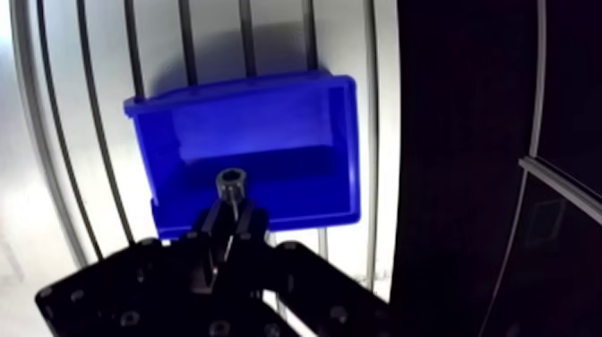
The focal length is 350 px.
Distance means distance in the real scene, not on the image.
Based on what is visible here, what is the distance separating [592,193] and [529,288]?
2.834ft

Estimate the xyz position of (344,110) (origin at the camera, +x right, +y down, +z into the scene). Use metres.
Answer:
(0.030, -0.043, 0.218)

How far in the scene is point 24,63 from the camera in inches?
9.59

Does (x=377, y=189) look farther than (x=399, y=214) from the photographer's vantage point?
No

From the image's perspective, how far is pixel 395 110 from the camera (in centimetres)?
28.6

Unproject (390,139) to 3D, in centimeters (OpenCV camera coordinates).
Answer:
(8.2, -3.4, 29.5)

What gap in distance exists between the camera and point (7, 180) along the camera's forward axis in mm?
283

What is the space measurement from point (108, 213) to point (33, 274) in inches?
6.79

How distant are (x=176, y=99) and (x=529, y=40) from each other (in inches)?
58.37

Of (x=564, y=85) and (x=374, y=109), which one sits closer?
(x=374, y=109)

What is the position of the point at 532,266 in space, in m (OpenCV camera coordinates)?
(1.363, 0.515, 1.600)

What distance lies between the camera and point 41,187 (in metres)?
0.29

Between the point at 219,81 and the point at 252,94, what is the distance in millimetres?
83

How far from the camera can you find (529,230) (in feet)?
4.91

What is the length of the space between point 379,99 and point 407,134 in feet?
3.43

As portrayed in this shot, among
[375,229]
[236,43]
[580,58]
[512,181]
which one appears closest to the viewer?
[236,43]

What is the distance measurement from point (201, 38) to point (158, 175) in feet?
0.39

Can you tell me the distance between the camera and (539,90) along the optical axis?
3.896 ft

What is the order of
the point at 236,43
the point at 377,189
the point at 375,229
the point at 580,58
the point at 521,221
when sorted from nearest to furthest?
the point at 236,43, the point at 377,189, the point at 375,229, the point at 580,58, the point at 521,221

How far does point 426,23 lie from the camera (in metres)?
1.09

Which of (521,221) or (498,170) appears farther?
(521,221)

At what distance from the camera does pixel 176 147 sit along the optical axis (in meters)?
0.29

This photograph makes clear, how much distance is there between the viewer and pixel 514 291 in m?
1.68
